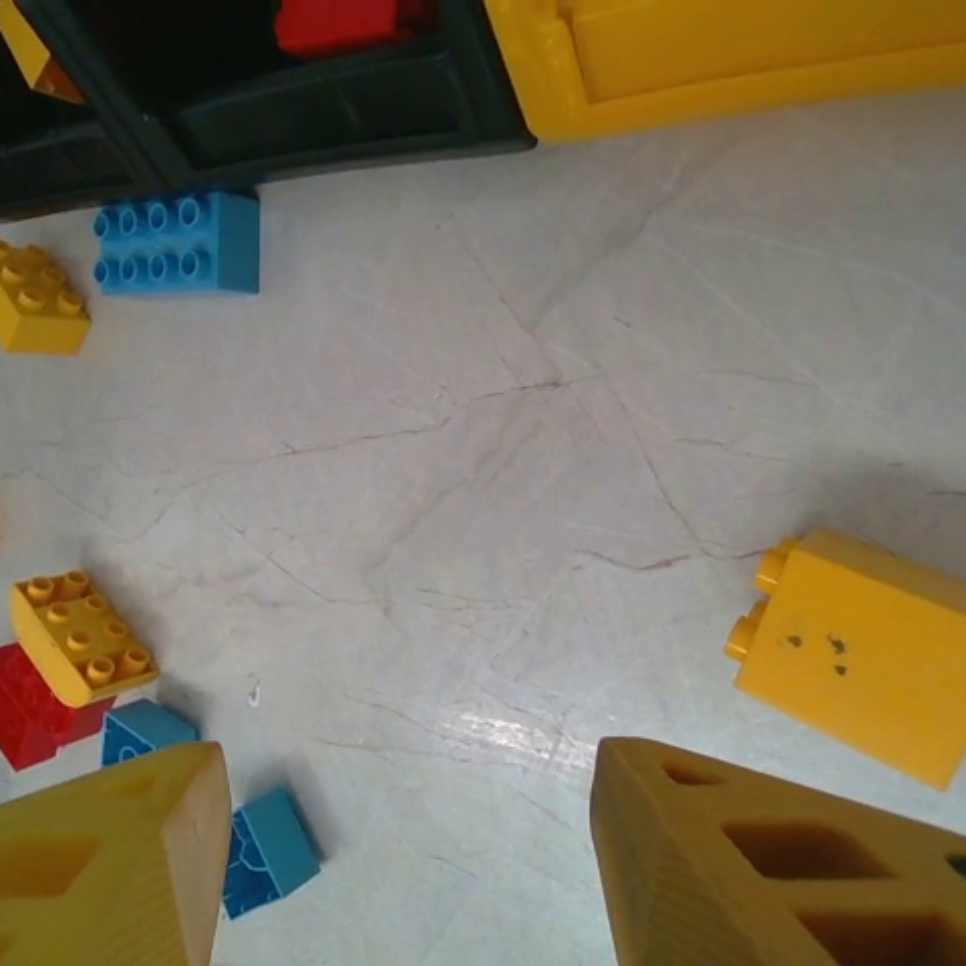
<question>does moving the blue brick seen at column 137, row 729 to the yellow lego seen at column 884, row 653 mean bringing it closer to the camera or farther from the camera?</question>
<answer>closer</answer>
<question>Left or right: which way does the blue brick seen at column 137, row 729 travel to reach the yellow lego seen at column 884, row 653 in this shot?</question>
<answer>right</answer>
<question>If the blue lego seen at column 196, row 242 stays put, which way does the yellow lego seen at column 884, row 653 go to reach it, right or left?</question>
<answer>left</answer>
